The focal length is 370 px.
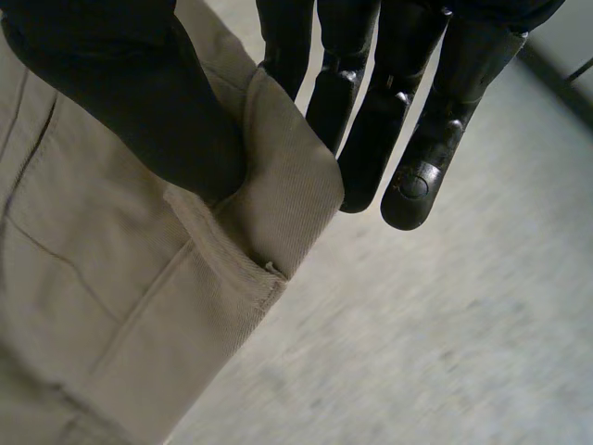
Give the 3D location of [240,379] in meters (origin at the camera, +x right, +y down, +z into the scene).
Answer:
(-0.079, 0.240, 0.544)

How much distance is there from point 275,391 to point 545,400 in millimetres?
504

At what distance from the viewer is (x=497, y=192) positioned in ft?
2.748

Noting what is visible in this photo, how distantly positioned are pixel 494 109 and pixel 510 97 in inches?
3.40

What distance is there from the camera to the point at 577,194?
90.3 centimetres

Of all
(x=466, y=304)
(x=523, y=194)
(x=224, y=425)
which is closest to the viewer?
(x=224, y=425)

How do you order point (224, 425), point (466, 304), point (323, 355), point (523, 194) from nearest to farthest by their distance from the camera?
point (224, 425) < point (323, 355) < point (466, 304) < point (523, 194)

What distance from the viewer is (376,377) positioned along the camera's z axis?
0.599 m

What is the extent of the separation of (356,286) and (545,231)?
0.501m

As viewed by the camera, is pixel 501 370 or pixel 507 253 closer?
pixel 501 370

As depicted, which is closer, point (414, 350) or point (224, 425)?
point (224, 425)

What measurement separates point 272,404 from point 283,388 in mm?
27

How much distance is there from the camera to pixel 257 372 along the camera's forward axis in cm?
55.6

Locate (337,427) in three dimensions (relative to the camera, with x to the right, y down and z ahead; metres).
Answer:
(0.068, 0.317, 0.552)

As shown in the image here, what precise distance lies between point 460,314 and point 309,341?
0.305 metres

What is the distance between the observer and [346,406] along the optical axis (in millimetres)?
568

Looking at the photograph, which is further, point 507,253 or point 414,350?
point 507,253

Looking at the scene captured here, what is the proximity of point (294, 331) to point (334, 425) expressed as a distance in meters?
0.152

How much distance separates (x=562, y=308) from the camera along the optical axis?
752mm

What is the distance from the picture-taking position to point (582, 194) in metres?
0.907

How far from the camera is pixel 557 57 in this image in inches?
37.07

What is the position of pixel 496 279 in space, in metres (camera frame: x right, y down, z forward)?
(0.414, 0.123, 0.741)

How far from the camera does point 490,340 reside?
26.84 inches
